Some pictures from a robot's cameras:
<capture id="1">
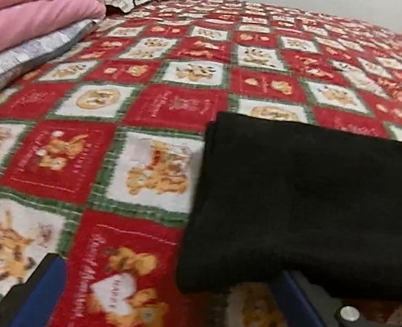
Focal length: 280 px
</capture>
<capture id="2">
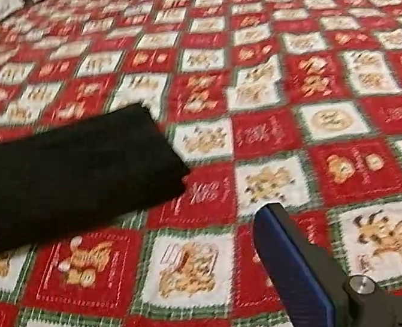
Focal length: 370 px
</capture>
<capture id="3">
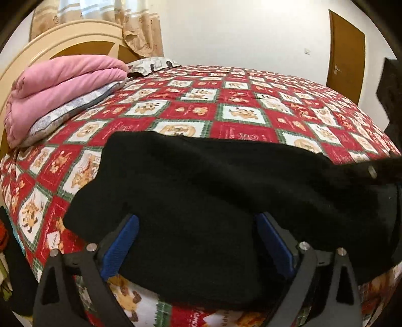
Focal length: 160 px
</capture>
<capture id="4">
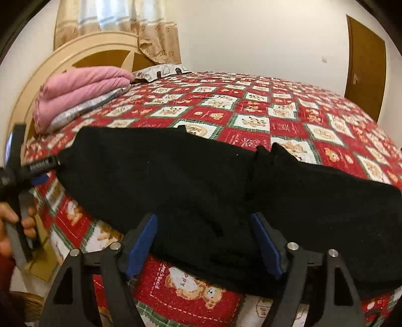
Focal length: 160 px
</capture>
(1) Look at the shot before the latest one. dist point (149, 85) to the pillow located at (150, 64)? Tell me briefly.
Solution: About 502 millimeters.
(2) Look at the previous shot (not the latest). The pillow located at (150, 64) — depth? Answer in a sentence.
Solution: It's roughly 792 millimeters from the lens.
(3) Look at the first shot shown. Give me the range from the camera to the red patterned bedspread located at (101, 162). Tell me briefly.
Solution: Approximately 214 millimeters.
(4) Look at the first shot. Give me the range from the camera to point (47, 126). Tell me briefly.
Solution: Looks like 251 millimeters.
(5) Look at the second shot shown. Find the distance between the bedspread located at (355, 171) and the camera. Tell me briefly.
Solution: Close to 364 millimeters.
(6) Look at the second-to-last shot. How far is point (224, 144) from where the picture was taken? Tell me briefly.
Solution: About 153 millimeters.
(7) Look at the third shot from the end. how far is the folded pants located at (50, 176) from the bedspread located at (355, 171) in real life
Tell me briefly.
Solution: Looks like 317 millimeters.
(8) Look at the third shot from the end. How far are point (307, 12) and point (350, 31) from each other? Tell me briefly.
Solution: About 178 millimeters.
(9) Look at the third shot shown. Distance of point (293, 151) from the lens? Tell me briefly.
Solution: Depth: 137 millimeters.
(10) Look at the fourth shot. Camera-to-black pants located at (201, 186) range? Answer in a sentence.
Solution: It's 154 millimeters away.
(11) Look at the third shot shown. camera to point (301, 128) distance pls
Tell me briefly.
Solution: 232 millimeters.
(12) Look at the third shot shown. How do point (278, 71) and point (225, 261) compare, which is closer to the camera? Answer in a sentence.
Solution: I'd say point (225, 261).
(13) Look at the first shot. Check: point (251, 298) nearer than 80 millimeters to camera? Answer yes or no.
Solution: no
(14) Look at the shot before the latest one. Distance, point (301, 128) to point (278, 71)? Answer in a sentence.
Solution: That's roughly 2123 millimeters.
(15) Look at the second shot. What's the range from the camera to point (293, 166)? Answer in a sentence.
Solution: It's roughly 392 millimeters from the lens.
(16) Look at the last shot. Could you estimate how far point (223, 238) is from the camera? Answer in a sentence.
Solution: It's roughly 115 millimeters from the lens.
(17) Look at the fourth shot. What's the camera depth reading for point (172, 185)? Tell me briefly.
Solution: 157 millimeters, roughly.
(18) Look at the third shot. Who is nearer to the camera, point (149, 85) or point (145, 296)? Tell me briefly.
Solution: Looks like point (145, 296).
